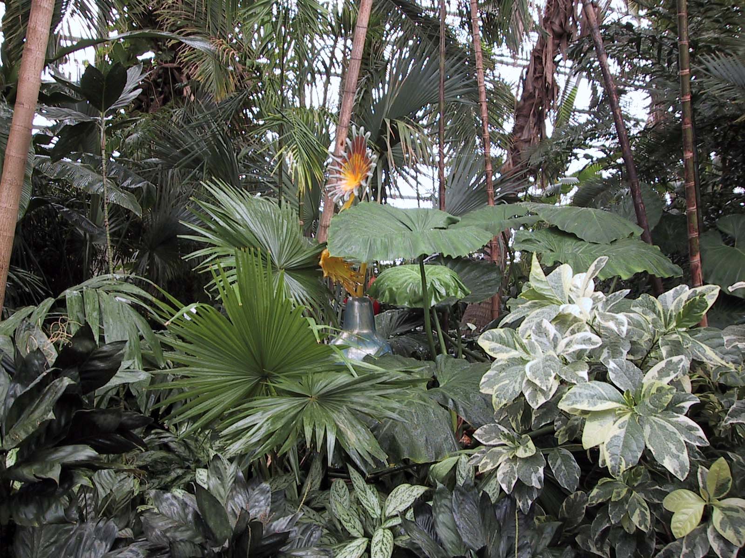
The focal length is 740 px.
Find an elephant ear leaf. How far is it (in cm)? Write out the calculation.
Location: (589, 252)
Edges: (515, 240), (681, 270)
Size in the image = √((681 - 515)² + (270 - 240)²) = 169 px
Real size ≈ 89.9 cm
Distance from the camera = focal length × real size / size in the image = 740 × 89.9 / 169 = 393.6 cm
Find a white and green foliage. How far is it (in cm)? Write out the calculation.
Location: (597, 382)
Edges: (476, 436), (733, 331)
Size in the image = √((733 - 476)² + (436 - 331)²) = 278 px
Real size ≈ 107.1 cm
Distance from the camera = focal length × real size / size in the image = 740 × 107.1 / 278 = 285.1 cm
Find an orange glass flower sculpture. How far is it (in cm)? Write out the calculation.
Location: (352, 167)
Edges: (337, 201), (364, 129)
Size in the image = √((364 - 337)² + (201 - 129)²) = 77 px
Real size ≈ 39.3 cm
Distance from the camera = focal length × real size / size in the image = 740 × 39.3 / 77 = 377.7 cm
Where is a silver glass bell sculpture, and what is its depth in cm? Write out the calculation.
Location: (361, 331)
Edges: (352, 296), (366, 355)
Size in the image = √((366 - 352)² + (355 - 296)²) = 61 px
Real size ≈ 30.4 cm
Distance from the camera = focal length × real size / size in the image = 740 × 30.4 / 61 = 368.8 cm
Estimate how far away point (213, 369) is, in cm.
294.1
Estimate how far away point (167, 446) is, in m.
3.498
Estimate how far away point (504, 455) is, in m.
2.842
